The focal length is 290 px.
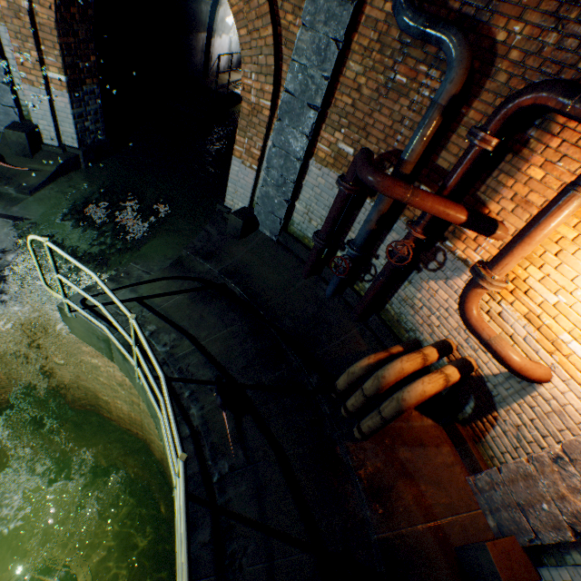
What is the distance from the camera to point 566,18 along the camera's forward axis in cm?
255

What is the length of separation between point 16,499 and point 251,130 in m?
14.3

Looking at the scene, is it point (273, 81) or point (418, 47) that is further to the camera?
point (273, 81)

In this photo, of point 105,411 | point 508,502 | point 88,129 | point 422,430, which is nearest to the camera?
point 508,502

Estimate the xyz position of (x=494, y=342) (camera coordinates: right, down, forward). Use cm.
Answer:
(216, 55, 309)

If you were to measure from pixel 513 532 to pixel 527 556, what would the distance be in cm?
19

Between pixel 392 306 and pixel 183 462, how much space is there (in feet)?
11.9

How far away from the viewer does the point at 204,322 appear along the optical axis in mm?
4551

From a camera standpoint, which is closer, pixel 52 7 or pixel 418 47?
pixel 418 47

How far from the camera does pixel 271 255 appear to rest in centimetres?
572

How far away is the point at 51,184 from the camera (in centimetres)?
566

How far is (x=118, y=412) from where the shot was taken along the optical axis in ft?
22.9

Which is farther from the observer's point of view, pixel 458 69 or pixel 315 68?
pixel 315 68

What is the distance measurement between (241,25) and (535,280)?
5.24m

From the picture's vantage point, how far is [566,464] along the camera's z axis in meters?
2.69

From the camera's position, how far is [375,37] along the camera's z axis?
364 cm

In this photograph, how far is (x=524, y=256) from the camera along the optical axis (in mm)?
2834

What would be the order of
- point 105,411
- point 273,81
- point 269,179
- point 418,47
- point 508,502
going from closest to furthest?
point 508,502 < point 418,47 < point 273,81 < point 269,179 < point 105,411

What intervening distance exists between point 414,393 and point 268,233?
395cm

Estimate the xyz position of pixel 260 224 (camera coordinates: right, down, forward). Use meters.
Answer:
(-0.59, -1.32, 5.85)

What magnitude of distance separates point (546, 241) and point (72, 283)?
527cm

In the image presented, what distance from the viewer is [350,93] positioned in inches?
160

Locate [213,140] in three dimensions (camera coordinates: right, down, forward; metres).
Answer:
(-2.65, -5.18, 10.02)
